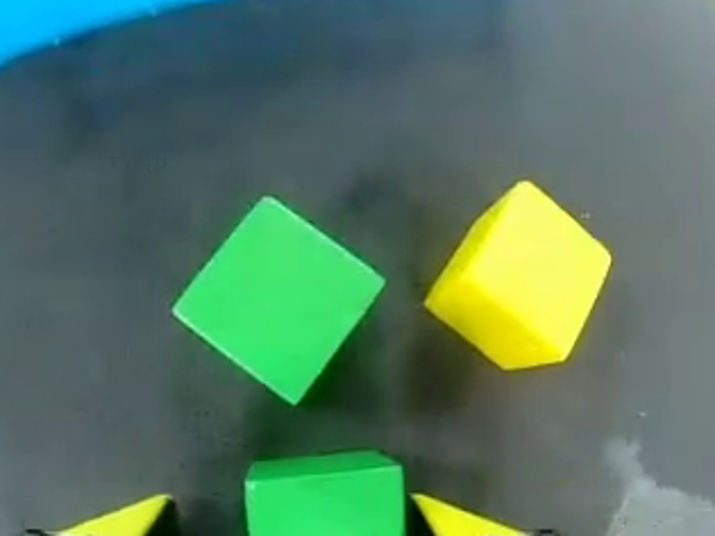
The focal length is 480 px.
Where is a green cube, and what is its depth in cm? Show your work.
Pixel: (280, 296)
Opposite edges: (218, 252), (340, 344)
Size in pixels = sqrt((340 - 218)^2 + (344 - 252)^2) = 153 px
Actual size: about 2.8 cm
Depth = focal length * actual size / size in pixels = 480 * 2.8 / 153 = 8.8 cm
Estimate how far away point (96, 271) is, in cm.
11.4
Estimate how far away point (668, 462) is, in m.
0.111
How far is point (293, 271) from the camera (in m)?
0.088
